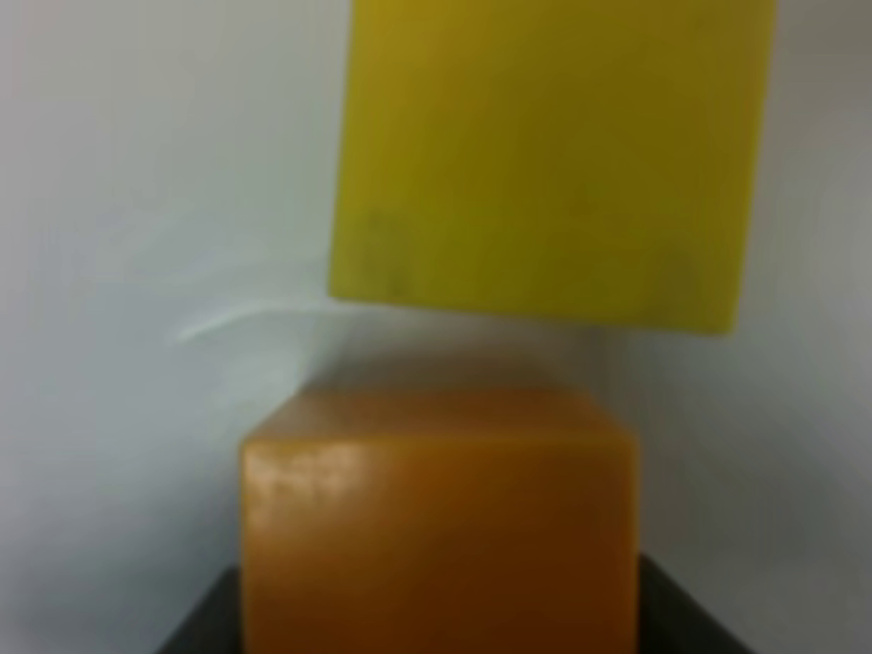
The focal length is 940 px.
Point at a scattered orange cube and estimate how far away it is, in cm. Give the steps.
Position in the image: (439, 558)
Edge pixels: (243, 565), (636, 565)
Apparent size = 636 − 243 = 393 px
Physical size ≈ 4.2 cm
Distance = focal length × physical size ÷ apparent size = 940 × 4.2 ÷ 393 = 10.0 cm
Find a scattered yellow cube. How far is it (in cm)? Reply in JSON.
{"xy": [555, 155], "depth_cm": 9.2}
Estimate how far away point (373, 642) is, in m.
0.101
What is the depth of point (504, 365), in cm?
12.9
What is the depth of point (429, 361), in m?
0.129
